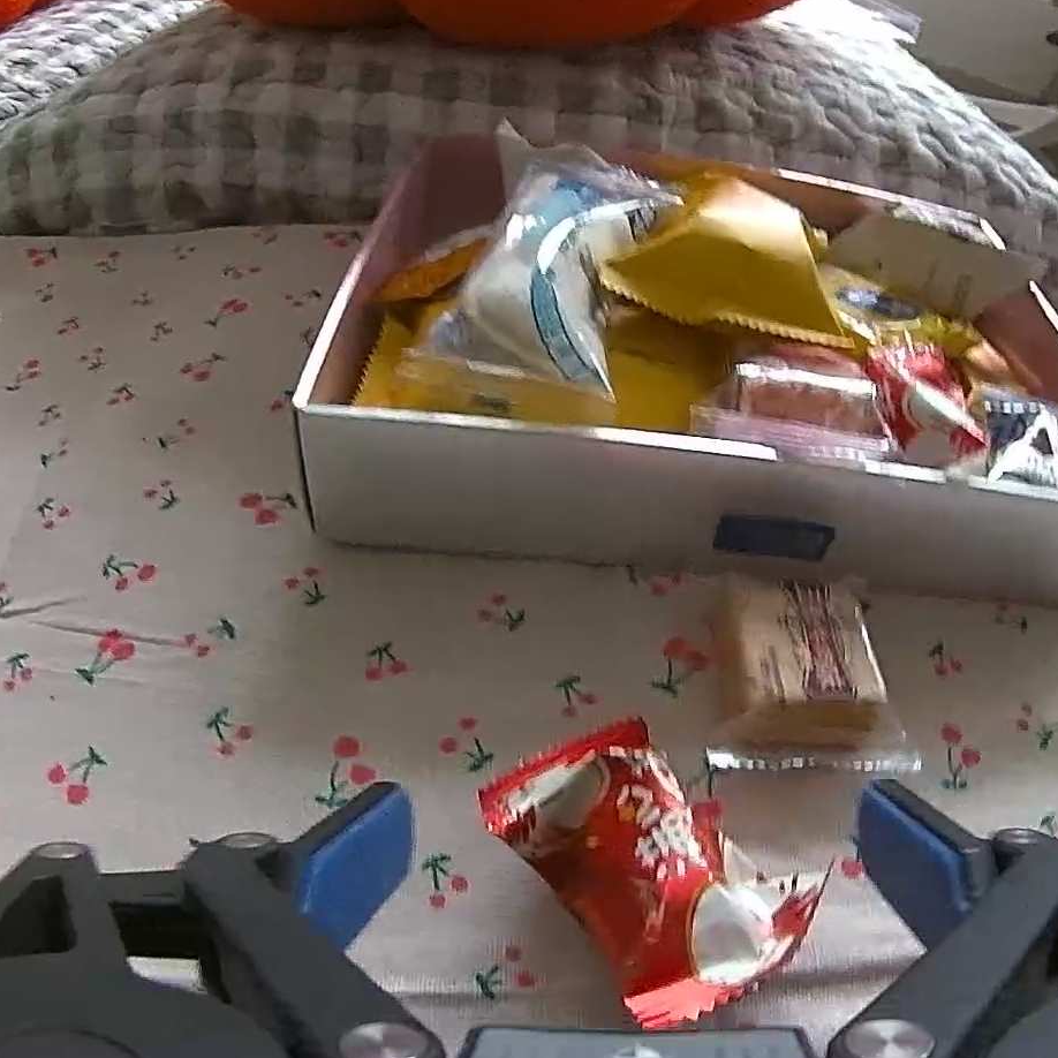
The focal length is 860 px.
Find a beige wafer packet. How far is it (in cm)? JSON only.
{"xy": [795, 664], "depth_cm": 19.9}
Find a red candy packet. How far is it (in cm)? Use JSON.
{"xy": [654, 884], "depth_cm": 14.9}
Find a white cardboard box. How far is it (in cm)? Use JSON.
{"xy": [527, 492], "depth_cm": 21.5}
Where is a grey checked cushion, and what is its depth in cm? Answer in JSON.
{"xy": [410, 100], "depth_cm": 32.9}
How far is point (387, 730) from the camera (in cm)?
19.9
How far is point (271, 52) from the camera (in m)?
0.32
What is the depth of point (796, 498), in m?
0.22
